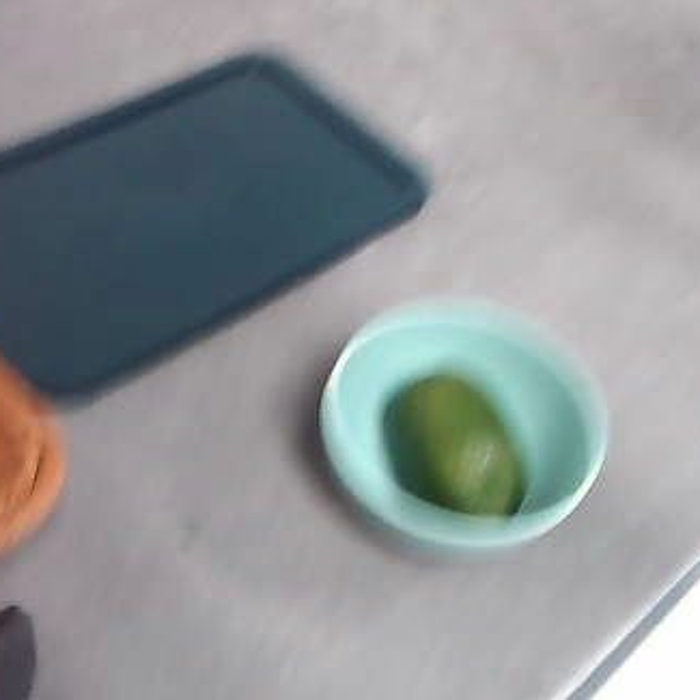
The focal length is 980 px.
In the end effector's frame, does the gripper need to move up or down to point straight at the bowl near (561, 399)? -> Down.
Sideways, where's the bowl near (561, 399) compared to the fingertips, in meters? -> 0.074 metres right.
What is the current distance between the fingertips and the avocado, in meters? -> ~0.310 metres.
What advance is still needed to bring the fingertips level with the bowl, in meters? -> ~0.317 metres.
